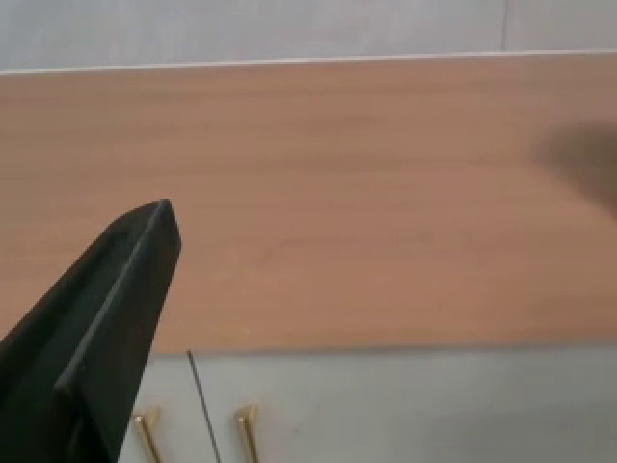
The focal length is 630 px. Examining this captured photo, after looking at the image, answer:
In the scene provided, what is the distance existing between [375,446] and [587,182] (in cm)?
31.9

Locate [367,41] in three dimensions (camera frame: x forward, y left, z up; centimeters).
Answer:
(93.8, -9.0, 28.2)

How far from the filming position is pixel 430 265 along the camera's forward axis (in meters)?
0.490

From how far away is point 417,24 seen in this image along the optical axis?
3.025 ft

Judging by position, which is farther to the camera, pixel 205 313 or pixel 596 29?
pixel 596 29

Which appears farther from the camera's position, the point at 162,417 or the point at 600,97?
the point at 600,97

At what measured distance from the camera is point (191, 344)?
44.9cm

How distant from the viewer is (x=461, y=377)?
0.471 metres

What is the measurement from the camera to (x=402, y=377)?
473mm

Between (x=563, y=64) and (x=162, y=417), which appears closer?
(x=162, y=417)

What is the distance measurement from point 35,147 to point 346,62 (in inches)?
17.46

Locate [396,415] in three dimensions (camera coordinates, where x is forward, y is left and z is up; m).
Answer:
(0.501, -0.072, -0.150)

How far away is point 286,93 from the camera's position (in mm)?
845

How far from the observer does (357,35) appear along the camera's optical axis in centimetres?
93.5

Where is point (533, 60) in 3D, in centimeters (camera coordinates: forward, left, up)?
(90.6, -33.3, 25.2)

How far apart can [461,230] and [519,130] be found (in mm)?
228

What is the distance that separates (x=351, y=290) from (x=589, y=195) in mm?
257

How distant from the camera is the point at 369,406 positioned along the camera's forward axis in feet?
1.625

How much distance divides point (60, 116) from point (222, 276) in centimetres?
44.3

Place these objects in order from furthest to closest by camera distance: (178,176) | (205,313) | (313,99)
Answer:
(313,99)
(178,176)
(205,313)

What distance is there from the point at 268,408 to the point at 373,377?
90 millimetres

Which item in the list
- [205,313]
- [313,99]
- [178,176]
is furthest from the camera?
[313,99]

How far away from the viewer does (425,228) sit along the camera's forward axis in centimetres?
53.7
